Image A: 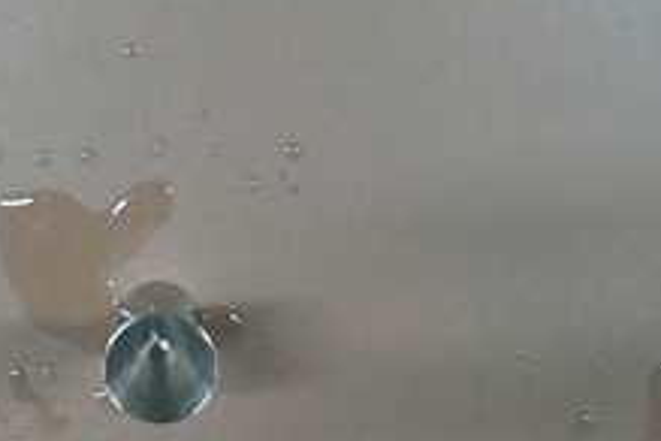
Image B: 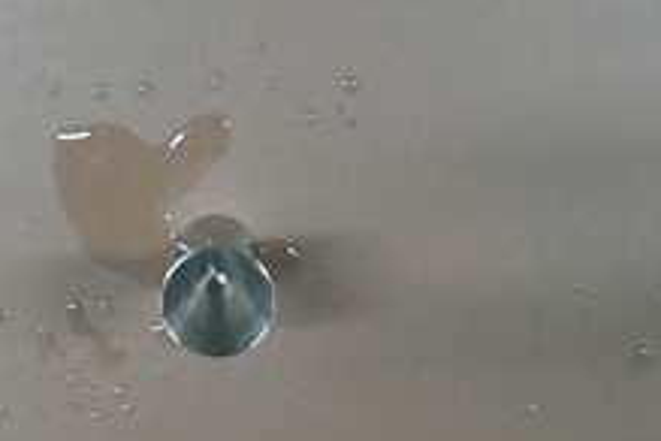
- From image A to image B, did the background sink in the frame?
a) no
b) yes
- a
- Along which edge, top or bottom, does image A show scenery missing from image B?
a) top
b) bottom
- a
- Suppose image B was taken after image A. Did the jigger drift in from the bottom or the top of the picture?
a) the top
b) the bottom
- b
